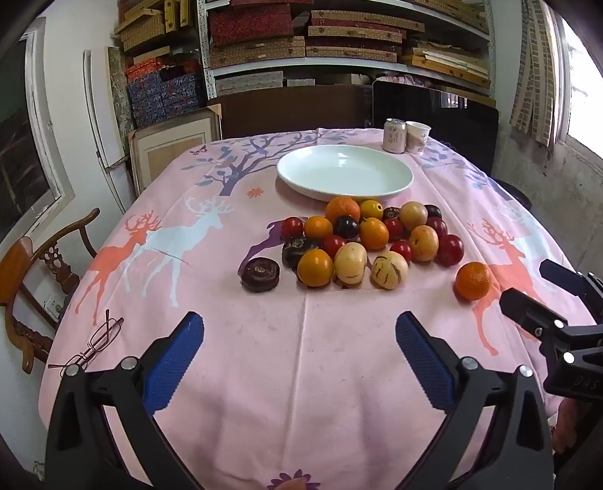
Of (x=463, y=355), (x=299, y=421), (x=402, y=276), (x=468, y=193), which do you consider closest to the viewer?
(x=299, y=421)

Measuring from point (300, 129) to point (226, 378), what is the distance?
129.0cm

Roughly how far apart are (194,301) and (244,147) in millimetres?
521

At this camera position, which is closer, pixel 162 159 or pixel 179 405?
pixel 179 405

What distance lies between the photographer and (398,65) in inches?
38.85

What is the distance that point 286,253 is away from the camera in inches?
10.56

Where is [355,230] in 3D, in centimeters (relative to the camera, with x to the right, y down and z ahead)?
(6.4, -1.7, 27.1)

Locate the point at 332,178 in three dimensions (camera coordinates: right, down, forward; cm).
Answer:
(5.8, -12.5, 42.7)

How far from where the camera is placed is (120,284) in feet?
0.788

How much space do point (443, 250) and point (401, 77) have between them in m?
1.364

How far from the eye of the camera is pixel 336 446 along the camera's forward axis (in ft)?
0.396

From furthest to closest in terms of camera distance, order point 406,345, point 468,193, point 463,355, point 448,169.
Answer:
point 448,169, point 468,193, point 463,355, point 406,345

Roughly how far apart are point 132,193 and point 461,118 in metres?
2.200

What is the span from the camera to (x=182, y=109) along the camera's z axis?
1.143m

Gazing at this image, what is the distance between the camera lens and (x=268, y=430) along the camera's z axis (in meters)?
0.133

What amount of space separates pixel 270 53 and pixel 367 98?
595 millimetres

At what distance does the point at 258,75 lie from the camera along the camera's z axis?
3.461ft

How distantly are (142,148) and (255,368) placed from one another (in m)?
1.507

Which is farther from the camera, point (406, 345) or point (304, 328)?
point (304, 328)

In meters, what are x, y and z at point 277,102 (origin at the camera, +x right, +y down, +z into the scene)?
(-0.127, -0.787, 1.114)

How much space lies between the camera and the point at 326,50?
0.946 meters

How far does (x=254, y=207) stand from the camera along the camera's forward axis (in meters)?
0.375

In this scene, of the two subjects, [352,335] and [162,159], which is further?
[162,159]
